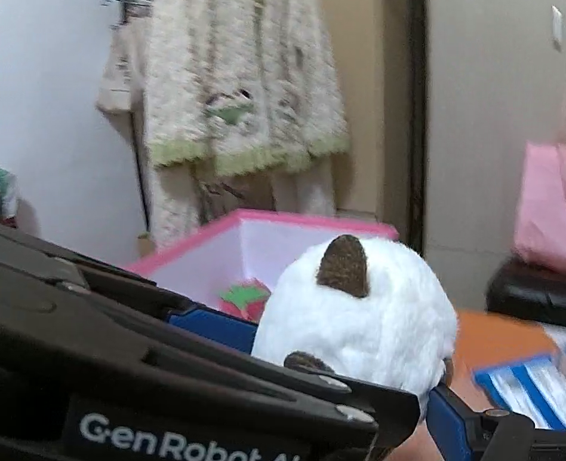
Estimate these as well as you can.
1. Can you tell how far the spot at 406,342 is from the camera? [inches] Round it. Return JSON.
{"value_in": 5}
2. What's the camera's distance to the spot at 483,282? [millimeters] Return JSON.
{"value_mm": 1094}
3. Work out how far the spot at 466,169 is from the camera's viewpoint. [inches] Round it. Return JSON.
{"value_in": 41}
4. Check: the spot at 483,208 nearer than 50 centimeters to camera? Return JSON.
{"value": false}
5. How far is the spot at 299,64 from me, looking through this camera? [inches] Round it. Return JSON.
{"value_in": 45}
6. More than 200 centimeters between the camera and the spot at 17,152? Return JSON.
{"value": false}
